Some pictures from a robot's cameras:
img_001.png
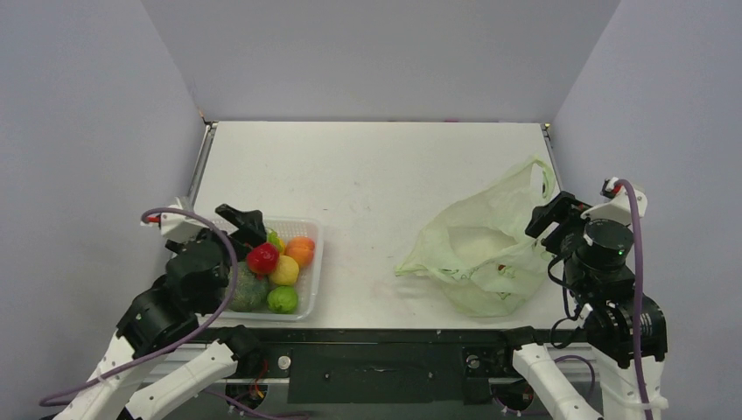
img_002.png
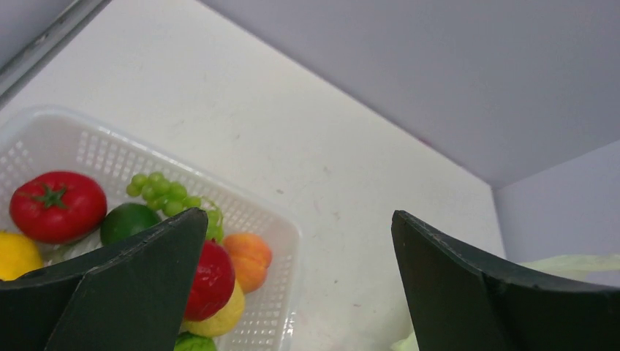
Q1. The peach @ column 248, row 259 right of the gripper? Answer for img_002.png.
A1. no

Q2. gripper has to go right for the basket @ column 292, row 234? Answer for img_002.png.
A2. no

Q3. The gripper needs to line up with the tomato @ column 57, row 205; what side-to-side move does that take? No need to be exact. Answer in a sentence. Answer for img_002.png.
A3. Seen from the wrist camera, the tomato @ column 57, row 205 is offset from the fingertips by 25 cm to the left.

